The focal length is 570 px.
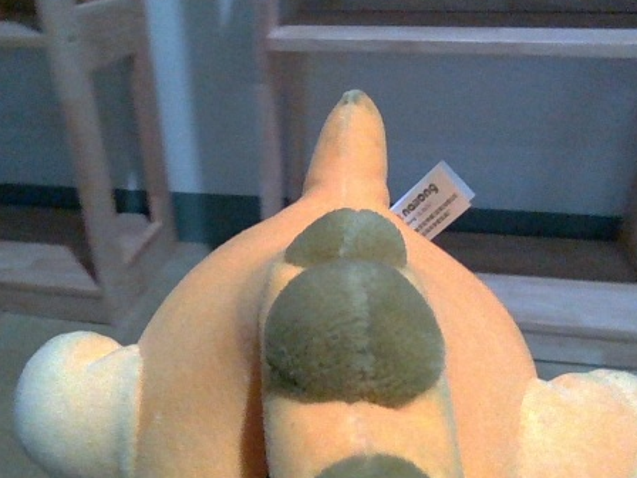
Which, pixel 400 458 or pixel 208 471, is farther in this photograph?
pixel 208 471

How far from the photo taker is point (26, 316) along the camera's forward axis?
983 millimetres

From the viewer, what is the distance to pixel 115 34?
0.929 m

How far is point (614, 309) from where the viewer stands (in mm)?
899

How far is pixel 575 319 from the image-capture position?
2.882 feet

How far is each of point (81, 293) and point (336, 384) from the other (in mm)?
999

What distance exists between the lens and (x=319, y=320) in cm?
7.0

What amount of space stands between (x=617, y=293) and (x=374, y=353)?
39.00 inches

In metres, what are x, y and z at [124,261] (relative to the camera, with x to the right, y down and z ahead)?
(-0.353, 0.040, 1.015)

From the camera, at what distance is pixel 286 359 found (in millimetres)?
70

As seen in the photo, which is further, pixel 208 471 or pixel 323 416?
pixel 208 471

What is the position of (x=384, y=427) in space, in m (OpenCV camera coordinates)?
(0.008, 0.023, 0.067)

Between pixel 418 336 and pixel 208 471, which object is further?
pixel 208 471

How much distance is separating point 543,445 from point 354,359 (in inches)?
3.66

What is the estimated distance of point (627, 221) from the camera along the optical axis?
1143mm

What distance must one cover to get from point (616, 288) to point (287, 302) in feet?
3.283

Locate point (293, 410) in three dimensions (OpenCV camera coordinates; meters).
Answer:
(-0.003, 0.021, 0.070)

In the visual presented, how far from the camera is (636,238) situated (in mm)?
1083

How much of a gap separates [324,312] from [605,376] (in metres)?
0.125

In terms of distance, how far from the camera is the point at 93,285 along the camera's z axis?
3.210ft
